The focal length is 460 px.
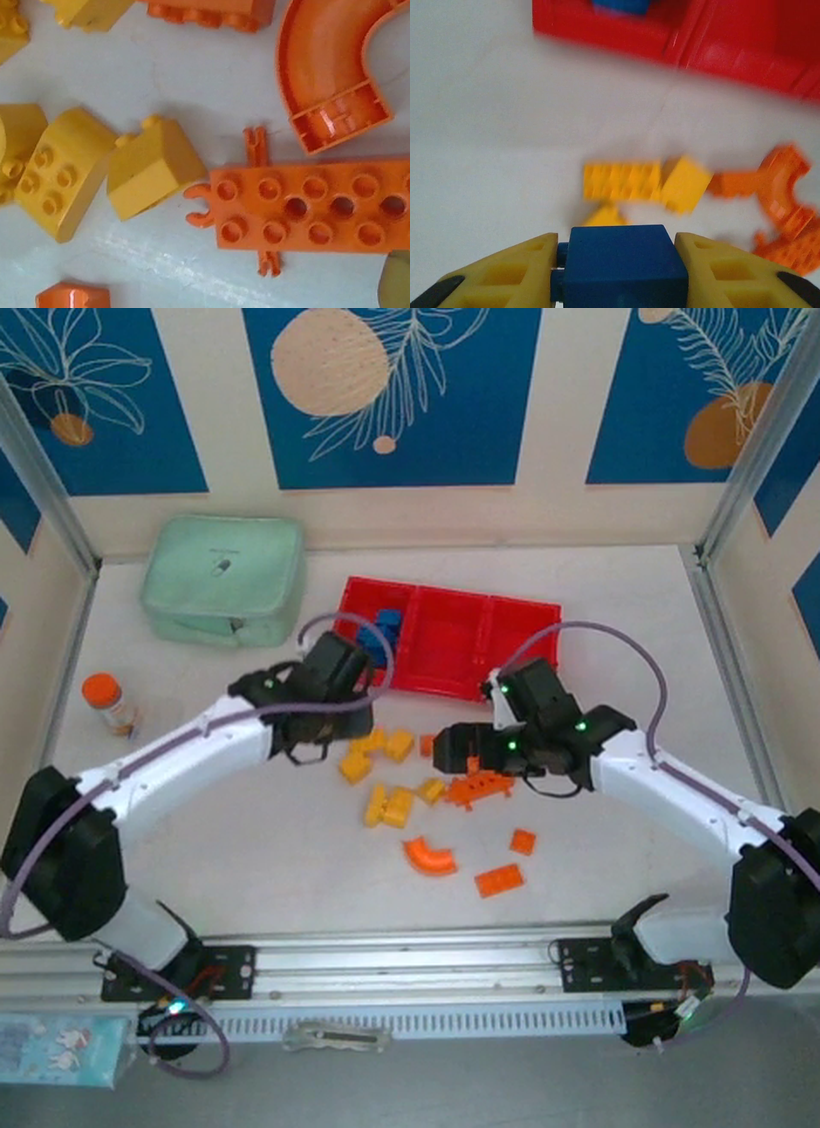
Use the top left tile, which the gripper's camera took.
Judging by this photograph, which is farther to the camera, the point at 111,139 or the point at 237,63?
the point at 111,139

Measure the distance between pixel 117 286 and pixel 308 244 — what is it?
10.1 cm

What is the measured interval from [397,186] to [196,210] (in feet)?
0.274

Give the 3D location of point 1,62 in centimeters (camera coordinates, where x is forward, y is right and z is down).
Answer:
(23.7, -11.1, -4.9)

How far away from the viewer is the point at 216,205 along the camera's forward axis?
186 millimetres

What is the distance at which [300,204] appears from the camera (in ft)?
0.594

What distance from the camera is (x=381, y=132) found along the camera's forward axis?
179mm

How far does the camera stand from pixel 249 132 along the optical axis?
192mm

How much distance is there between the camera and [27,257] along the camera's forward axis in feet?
0.813

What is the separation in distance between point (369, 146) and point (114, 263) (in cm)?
12.8

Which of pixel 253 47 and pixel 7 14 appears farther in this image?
pixel 7 14

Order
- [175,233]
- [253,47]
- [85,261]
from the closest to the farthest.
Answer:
[253,47] → [175,233] → [85,261]

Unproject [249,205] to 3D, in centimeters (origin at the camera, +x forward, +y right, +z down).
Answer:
(18.1, 1.6, 1.9)

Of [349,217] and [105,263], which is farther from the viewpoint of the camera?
[105,263]

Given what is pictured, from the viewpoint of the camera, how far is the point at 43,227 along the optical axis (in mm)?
224

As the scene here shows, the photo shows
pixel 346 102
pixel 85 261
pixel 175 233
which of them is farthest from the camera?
pixel 85 261

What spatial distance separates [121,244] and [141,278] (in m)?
0.018

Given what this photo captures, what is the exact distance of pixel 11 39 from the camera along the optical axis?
0.218 metres

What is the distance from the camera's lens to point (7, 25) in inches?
8.57

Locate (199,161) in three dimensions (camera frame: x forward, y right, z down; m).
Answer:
(0.205, -0.003, 0.003)

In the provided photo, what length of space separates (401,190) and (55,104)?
0.161m

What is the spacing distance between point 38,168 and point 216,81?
0.308 ft

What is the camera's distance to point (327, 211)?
0.171 metres
